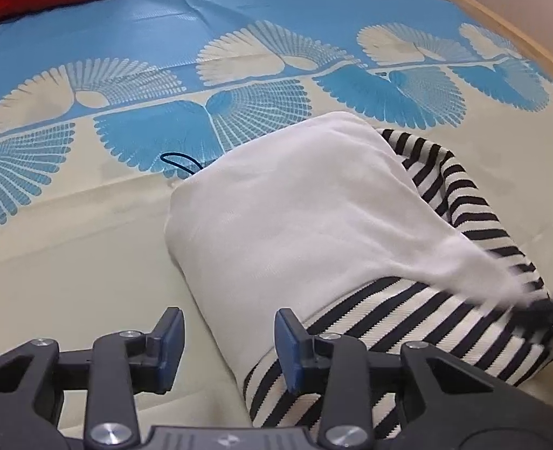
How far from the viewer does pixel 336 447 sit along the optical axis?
0.061 metres

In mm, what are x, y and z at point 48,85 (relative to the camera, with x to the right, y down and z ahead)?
(-329, -208, 506)

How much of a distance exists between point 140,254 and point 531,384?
39.0 cm

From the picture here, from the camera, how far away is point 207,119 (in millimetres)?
491

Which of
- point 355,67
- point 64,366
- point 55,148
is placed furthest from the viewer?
point 355,67

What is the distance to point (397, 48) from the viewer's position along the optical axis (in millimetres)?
740

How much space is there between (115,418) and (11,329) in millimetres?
288

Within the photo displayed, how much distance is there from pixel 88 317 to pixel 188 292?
8.6 cm

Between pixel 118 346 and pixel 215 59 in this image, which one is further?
pixel 215 59

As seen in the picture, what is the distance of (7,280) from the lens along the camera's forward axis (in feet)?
0.996

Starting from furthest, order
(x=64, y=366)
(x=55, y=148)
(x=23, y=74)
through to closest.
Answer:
(x=23, y=74), (x=55, y=148), (x=64, y=366)

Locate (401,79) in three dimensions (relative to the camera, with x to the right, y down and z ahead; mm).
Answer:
(218, -247, 646)

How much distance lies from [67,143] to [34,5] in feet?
1.455

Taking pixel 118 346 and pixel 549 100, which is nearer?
pixel 118 346

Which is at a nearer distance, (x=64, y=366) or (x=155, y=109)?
(x=64, y=366)

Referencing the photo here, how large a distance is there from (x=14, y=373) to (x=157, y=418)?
204mm

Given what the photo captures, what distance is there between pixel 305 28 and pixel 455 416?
78.1cm

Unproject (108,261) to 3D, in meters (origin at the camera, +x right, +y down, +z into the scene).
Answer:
(-0.148, 0.032, 0.337)

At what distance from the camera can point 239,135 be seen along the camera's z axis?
478 mm

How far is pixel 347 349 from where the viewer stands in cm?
10.3

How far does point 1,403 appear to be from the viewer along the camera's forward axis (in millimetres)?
60

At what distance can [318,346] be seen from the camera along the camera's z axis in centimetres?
11.1

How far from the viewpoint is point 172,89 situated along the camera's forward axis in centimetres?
52.5
